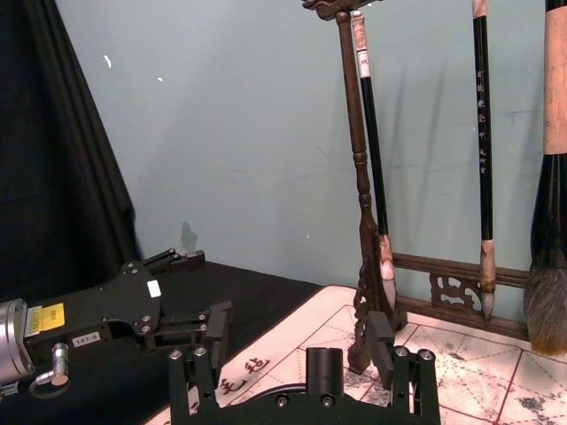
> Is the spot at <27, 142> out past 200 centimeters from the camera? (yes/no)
no
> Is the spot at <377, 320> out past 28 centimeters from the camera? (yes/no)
no
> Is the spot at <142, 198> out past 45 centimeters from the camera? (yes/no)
yes
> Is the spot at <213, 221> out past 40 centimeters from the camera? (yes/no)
yes
